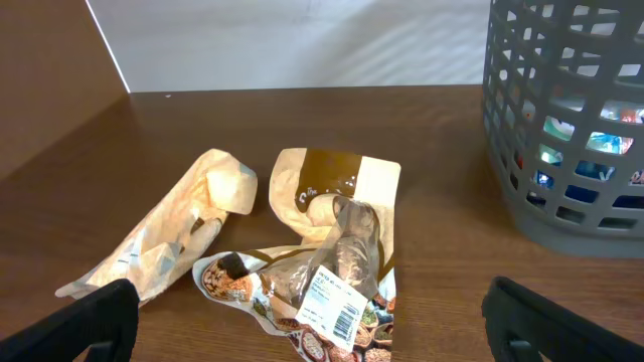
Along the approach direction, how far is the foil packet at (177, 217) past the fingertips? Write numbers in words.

One hundred ninety-three millimetres

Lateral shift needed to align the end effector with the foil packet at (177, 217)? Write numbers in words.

One hundred thirty-nine millimetres to the left

